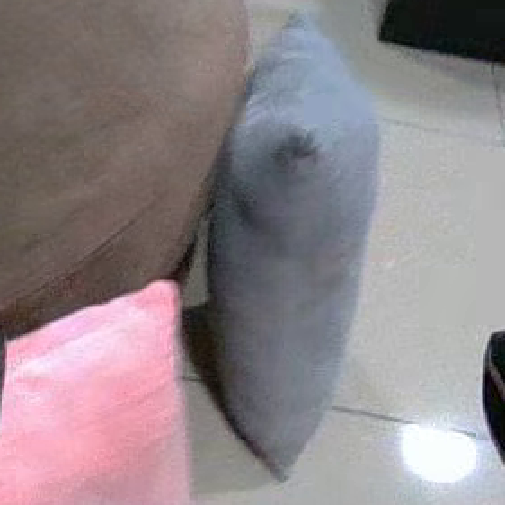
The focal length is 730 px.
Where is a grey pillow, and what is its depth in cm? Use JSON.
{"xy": [288, 234], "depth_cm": 59.0}
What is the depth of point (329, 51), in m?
0.681
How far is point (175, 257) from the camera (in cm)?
64.1
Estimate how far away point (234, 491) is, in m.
0.757
